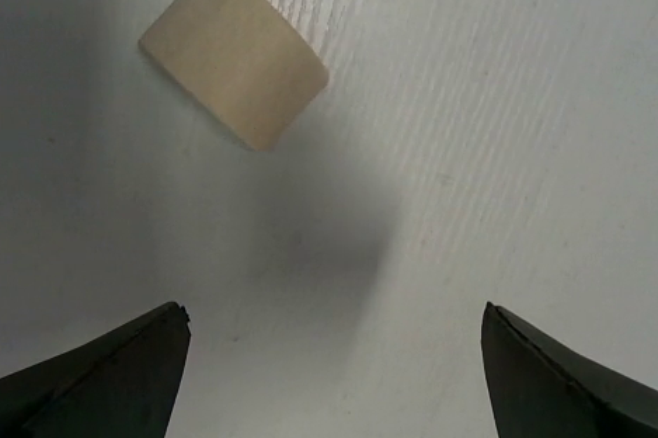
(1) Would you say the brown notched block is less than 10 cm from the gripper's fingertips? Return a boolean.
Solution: True
